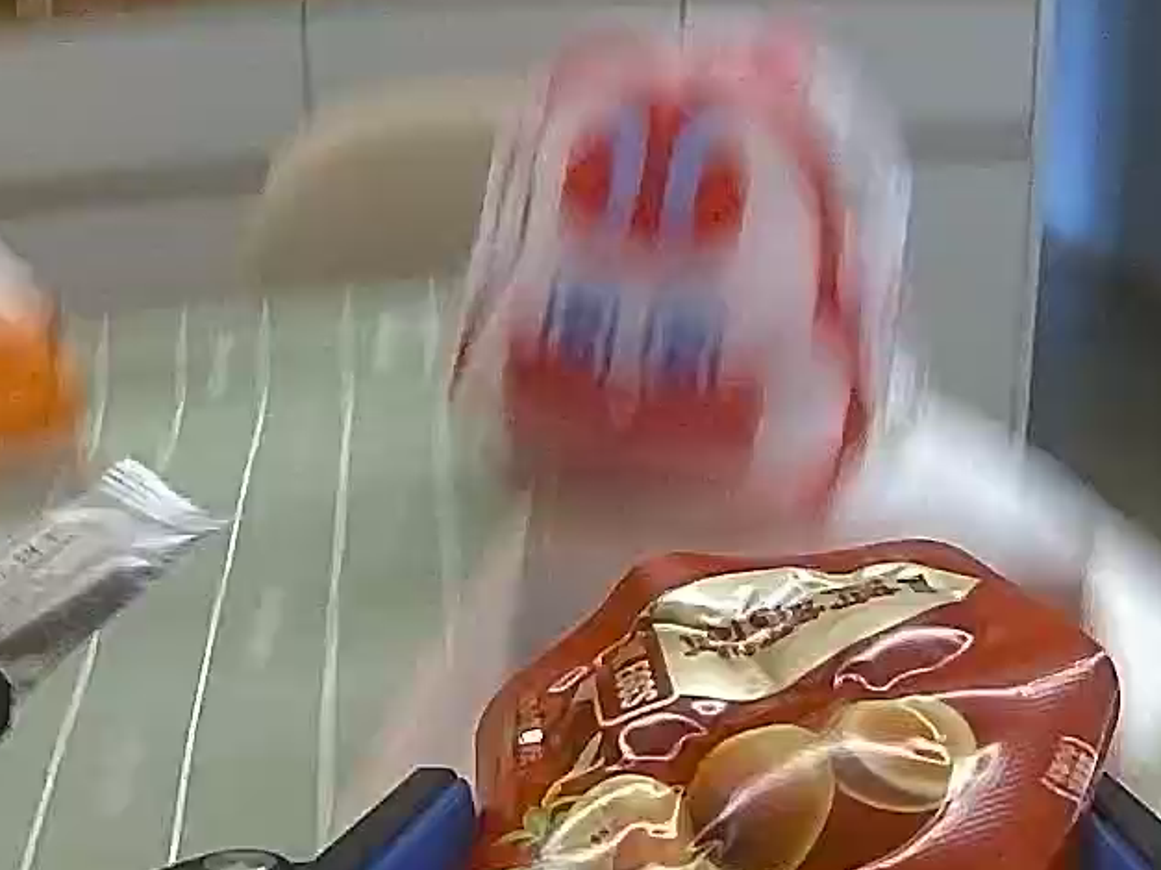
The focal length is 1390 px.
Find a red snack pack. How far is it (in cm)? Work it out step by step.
Location: (754, 774)
Edge pixels: (476, 851), (1095, 645)
Size in pixels = sqrt((1095 - 476)^2 + (851 - 645)^2) = 652 px
True size ≈ 6.3 cm
Distance from the camera = focal length * true size / size in pixels = 1390 * 6.3 / 652 = 13.4 cm
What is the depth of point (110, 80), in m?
1.400
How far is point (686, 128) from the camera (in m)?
0.575
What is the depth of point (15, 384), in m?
0.637
